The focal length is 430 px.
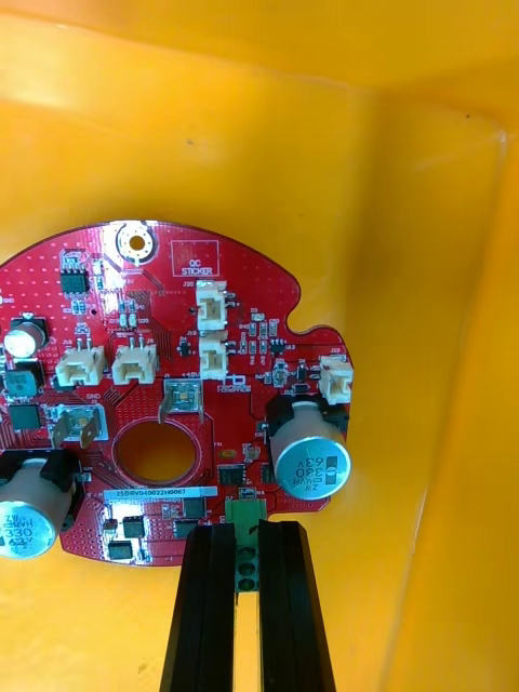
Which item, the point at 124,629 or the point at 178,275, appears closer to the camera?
the point at 178,275

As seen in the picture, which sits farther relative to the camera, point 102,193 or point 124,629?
point 124,629

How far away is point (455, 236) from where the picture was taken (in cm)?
12.1

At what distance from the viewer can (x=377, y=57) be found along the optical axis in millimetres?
104

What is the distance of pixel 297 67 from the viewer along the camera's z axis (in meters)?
0.103

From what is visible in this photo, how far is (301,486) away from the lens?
9.0 cm

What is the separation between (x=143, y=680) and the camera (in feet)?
0.439

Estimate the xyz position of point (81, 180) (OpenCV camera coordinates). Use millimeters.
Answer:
(-40, -37, 100)

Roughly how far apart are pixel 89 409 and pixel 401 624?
13.6 cm

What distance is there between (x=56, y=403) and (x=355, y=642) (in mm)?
134

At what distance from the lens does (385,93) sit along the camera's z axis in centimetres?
10.9

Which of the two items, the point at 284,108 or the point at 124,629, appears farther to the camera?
the point at 124,629

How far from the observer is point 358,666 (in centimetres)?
15.1

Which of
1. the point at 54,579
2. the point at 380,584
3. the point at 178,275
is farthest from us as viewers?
the point at 380,584

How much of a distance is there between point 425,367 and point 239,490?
6.7cm

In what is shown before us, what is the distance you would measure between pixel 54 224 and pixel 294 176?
61 millimetres

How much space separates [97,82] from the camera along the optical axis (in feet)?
0.317

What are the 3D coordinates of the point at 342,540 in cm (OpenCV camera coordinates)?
(3.0, 6.6, 13.7)

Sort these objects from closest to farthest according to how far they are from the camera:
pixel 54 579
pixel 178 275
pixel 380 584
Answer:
pixel 178 275 → pixel 54 579 → pixel 380 584

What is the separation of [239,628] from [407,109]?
16.3 centimetres

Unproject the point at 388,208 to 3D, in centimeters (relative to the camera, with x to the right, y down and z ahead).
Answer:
(3.8, -3.5, 11.6)

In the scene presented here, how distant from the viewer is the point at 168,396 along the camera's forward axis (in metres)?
0.096

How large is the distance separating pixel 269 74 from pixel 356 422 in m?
0.098
